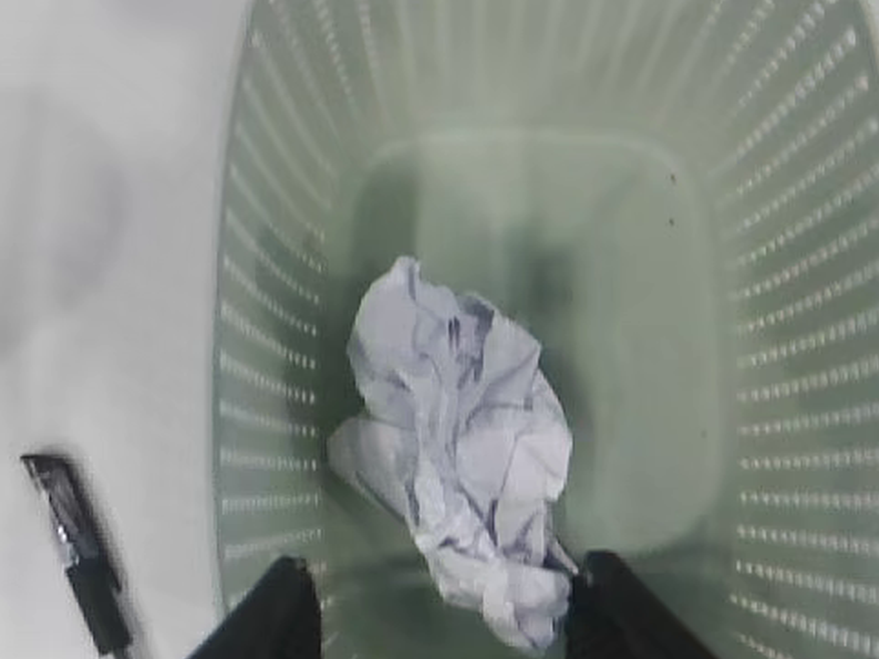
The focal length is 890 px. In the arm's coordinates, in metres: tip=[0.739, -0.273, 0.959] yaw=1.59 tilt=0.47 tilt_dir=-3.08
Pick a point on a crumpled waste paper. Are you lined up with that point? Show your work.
Crumpled waste paper: at (462, 451)
Going straight down, the gripper lands at: (441, 514)
Offset right in the picture ≈ 0.006 m
Offset up in the picture ≈ 0.015 m
Picture right, in the arm's axes = (cos(yaw), sin(yaw)) = (cos(1.59), sin(1.59)) = (-0.019, 1.000)
Picture up, in the arm's axes = (-sin(yaw), cos(yaw)) = (-1.000, -0.019)
Move = offset right × picture right + offset up × picture up = 0.006 × (-0.019, 1.000) + 0.015 × (-1.000, -0.019) = (-0.015, 0.006) m
New position = tip + move = (0.739, -0.273) + (-0.015, 0.006) = (0.724, -0.267) m
Length of the move = √((-0.015)² + 0.006²) = 0.016 m
Lined up (within 0.02 m)? 0.016 < 0.02, so yes
